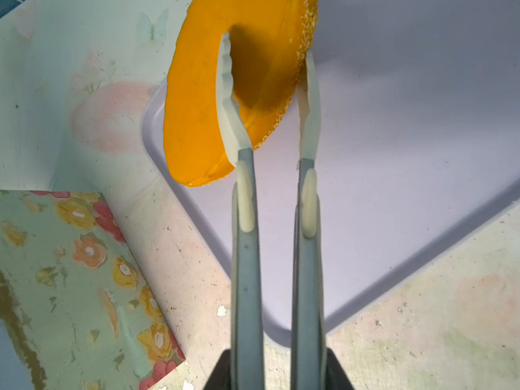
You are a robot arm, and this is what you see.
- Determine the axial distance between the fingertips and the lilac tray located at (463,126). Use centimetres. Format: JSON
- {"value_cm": 12.9}
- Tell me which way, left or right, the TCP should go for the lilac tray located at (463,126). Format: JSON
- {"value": "right"}
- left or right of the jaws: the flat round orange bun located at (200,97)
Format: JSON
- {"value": "left"}
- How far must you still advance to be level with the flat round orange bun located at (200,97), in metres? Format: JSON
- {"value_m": 0.106}
